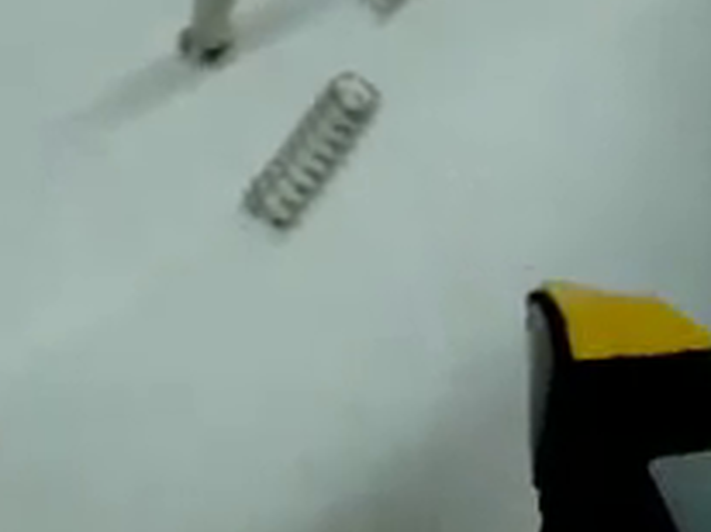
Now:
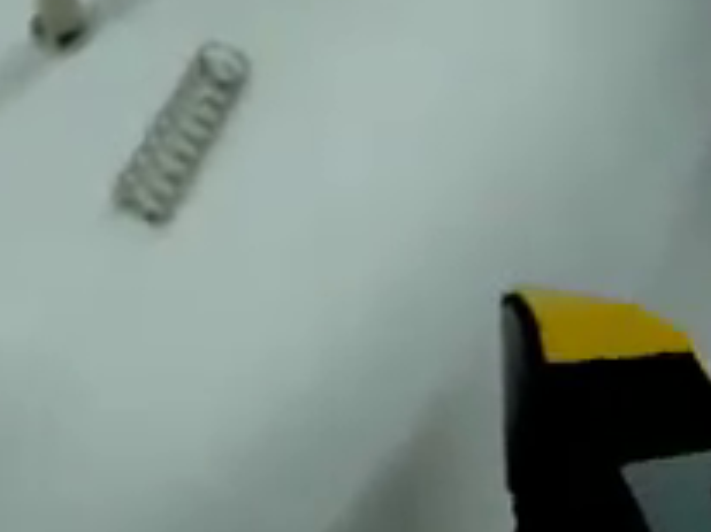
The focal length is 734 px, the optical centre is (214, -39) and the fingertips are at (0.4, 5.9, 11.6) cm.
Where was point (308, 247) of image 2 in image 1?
[414, 266]
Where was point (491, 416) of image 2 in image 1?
[521, 413]
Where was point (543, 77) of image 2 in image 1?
[631, 139]
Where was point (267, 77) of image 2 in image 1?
[391, 111]
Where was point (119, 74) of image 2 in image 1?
[257, 93]
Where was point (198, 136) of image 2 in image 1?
[327, 156]
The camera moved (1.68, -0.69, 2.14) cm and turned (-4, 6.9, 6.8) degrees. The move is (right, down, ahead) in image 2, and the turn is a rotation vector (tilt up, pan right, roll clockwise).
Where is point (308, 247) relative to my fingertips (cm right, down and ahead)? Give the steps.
Same point in image 1: (414, 266)
Lens distortion: too large to triangulate
Depth ~ 17.3 cm
Right of the camera ~ 2.4 cm
Down from the camera ~ 7.1 cm
From the fingertips = (right, down, depth) - fingertips = (2.4, 7.1, 17.3) - (0.4, 5.9, 11.6) = (2.0, 1.2, 5.7) cm
If I closed now, would that point be between the fingertips? no
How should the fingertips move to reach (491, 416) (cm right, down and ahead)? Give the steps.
Same point in image 1: (521, 413)
Lens distortion: too large to triangulate
Depth ~ 14.3 cm
Right of the camera ~ 6.7 cm
Down from the camera ~ 10.9 cm
From the fingertips = (right, down, depth) - fingertips = (6.7, 10.9, 14.3) - (0.4, 5.9, 11.6) = (6.3, 5.0, 2.7) cm
If I closed now, would that point be between the fingertips? no
